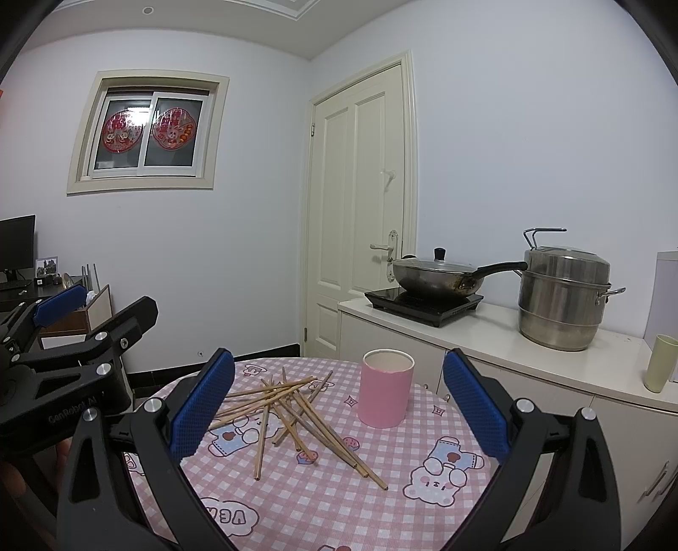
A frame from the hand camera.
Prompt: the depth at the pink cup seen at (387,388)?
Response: 13.6 in.

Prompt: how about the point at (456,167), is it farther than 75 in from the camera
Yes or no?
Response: No.

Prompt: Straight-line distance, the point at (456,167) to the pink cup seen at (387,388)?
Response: 38.6 in.

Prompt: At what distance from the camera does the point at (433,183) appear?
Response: 41.8 in.

